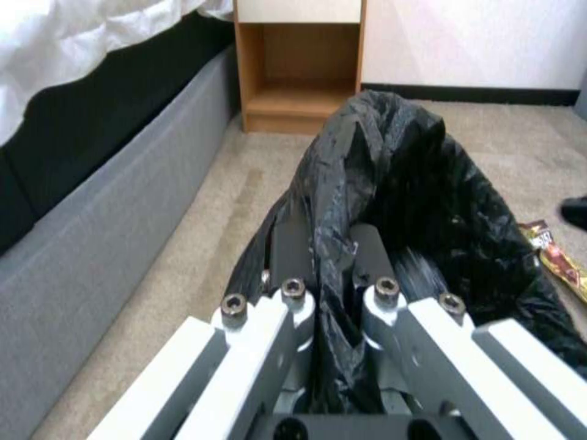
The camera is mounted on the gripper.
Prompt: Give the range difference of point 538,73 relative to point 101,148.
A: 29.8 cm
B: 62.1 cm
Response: B

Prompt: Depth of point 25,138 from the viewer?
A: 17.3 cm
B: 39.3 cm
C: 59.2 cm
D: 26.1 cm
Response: B

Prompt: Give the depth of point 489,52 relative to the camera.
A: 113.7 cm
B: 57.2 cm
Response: A

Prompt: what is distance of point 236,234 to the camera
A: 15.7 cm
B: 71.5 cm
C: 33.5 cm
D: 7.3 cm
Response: B

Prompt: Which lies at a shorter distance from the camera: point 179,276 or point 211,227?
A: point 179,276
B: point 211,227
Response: A

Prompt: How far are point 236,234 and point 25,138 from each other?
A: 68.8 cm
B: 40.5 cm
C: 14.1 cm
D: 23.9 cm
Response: B

